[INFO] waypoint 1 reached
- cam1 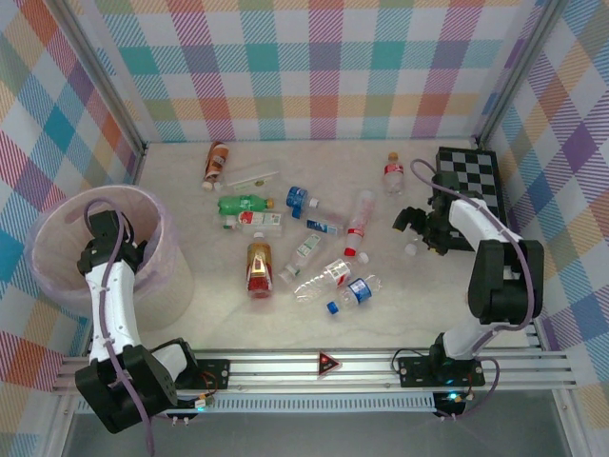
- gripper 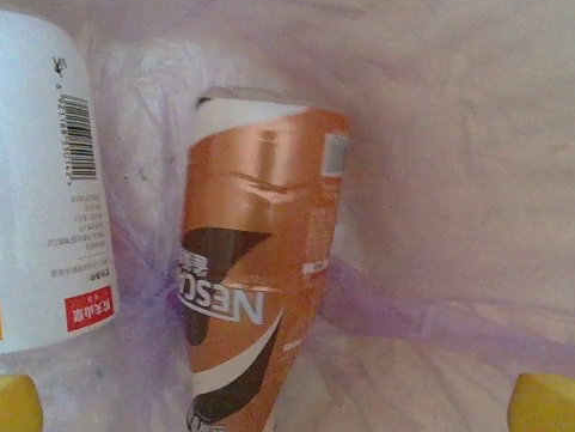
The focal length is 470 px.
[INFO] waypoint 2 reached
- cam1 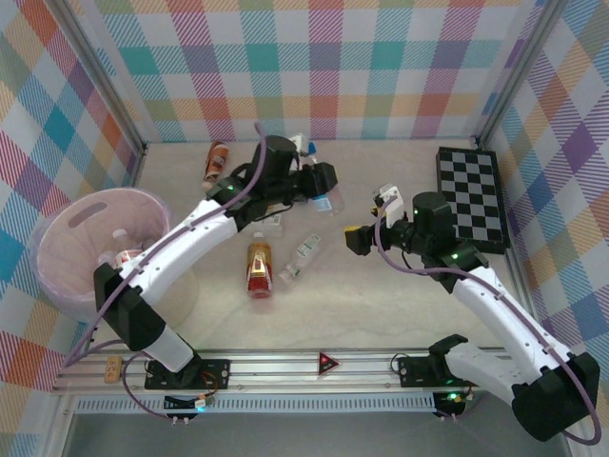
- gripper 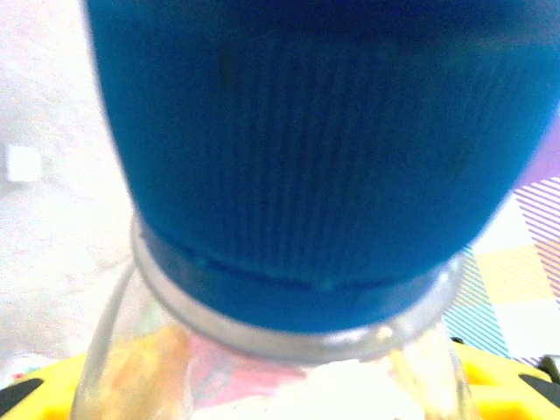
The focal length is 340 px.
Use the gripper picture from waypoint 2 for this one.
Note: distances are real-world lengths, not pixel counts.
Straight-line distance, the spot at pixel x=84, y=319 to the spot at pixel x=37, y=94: 0.24 m.
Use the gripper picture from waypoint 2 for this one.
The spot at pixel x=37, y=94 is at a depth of 0.36 m.
